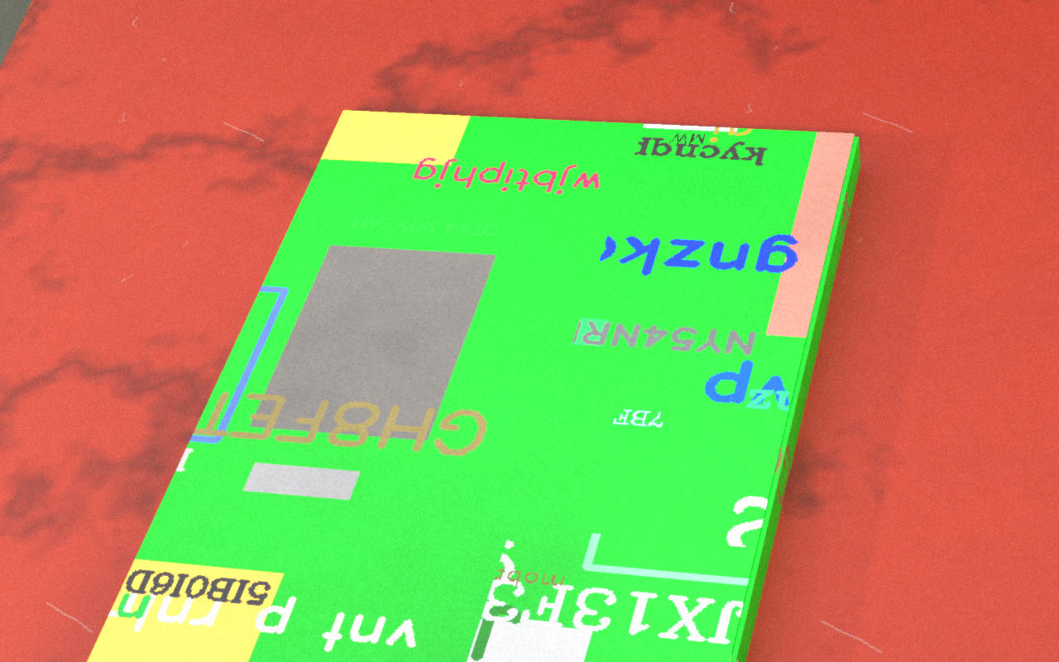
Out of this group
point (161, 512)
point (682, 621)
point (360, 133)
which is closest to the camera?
point (682, 621)

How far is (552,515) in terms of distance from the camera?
1.751 feet

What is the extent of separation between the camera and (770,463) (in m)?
0.54

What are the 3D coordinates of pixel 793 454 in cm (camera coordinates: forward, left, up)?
(55.0, -5.6, -2.6)

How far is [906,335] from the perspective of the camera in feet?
1.88

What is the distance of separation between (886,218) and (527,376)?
9.9 cm

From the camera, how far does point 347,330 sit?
585 mm

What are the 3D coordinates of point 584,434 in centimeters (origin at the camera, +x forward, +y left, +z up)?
(55.0, -1.2, -2.2)

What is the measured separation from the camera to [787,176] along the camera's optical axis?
0.60m

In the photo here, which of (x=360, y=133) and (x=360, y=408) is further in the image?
(x=360, y=133)

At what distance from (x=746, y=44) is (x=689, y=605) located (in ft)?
0.66

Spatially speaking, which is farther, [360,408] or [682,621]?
[360,408]

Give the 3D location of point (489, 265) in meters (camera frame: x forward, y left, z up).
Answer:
(0.595, 0.009, 0.015)

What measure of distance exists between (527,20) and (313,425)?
164 millimetres

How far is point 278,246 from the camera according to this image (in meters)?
0.63

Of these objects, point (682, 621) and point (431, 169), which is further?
point (431, 169)

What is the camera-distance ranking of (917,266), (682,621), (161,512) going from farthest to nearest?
(917,266) → (161,512) → (682,621)

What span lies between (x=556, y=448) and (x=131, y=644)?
0.10 meters

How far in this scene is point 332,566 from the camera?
1.743ft

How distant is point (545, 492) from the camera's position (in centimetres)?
53.9

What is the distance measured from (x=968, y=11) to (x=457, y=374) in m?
0.18

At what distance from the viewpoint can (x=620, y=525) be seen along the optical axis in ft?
1.74

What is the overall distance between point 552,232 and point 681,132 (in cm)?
4.5
